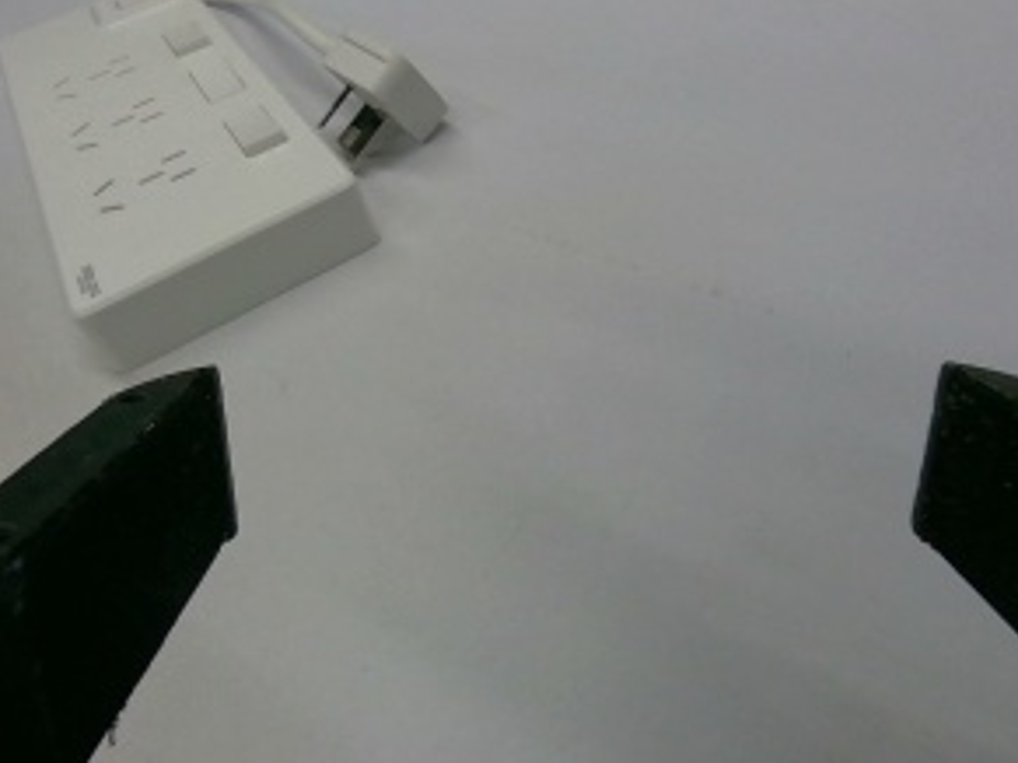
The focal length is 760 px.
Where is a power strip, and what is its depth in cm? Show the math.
Position in the image: (201, 201)
Edges: (44, 215), (282, 96)
Size in pixels = √((282 - 44)² + (215 - 96)²) = 266 px
Actual size ≈ 8.3 cm
Depth = focal length × actual size / size in pixels = 760 × 8.3 / 266 = 23.7 cm
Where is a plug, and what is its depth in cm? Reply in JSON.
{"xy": [376, 71], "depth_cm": 24.3}
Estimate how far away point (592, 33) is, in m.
0.304
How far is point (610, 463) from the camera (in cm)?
17.4
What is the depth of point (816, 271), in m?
0.202
